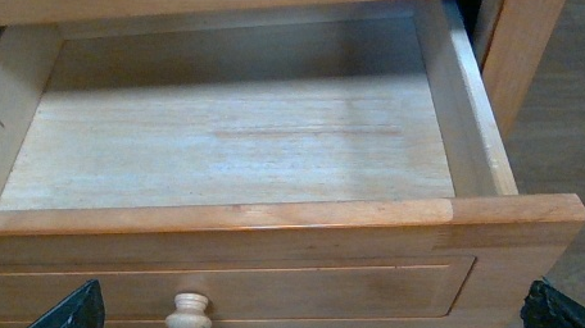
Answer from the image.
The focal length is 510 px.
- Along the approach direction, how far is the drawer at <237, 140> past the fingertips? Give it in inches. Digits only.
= 10.9
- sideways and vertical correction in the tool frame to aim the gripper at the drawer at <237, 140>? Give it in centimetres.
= left: 2.7 and down: 10.0
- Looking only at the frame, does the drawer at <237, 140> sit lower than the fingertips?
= no
